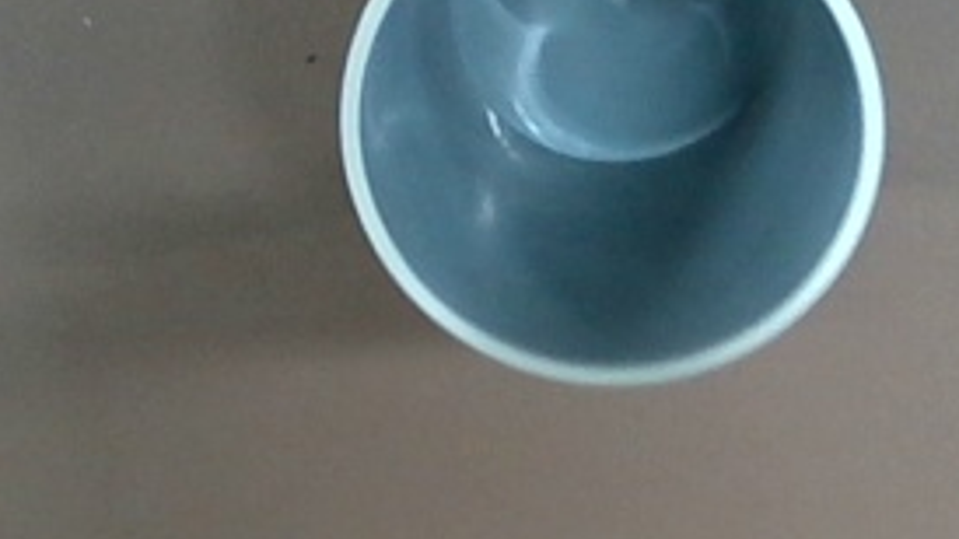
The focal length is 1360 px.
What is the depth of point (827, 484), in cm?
34.4
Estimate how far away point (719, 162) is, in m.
0.294
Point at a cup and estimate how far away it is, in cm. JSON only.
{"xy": [614, 92], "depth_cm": 30.5}
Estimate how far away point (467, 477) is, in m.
0.348
